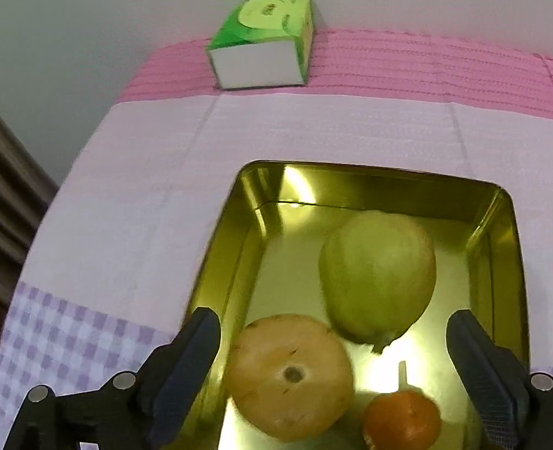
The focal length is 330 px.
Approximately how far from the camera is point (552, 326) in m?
0.158

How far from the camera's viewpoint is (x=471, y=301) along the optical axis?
18.4 centimetres

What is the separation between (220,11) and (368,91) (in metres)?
0.252

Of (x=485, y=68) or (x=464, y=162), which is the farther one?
(x=485, y=68)

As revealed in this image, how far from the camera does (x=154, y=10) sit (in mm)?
399

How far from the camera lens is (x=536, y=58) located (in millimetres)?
296

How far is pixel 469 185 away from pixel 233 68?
25.8 centimetres

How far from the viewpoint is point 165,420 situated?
0.072 metres

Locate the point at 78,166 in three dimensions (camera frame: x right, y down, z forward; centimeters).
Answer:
(-23.3, -6.5, 33.5)

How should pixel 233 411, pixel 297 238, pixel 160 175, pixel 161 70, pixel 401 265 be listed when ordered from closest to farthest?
pixel 401 265
pixel 233 411
pixel 297 238
pixel 160 175
pixel 161 70

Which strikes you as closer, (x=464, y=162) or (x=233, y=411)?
(x=233, y=411)

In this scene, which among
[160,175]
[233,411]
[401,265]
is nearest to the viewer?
[401,265]

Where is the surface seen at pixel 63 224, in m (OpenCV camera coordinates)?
(-0.220, 0.000, 0.292)

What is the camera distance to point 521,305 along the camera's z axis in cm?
13.5

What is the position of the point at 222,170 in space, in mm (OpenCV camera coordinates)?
(-47, -46, 282)

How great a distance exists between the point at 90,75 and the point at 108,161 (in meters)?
0.351

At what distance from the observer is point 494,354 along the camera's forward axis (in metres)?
0.074

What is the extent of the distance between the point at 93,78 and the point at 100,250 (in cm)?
45.6

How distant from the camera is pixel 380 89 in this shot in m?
0.305

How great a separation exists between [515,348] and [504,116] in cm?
23.8

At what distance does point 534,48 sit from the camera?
0.297 metres

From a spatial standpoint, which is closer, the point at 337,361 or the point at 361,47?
the point at 337,361

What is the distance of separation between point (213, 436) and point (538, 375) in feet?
0.590
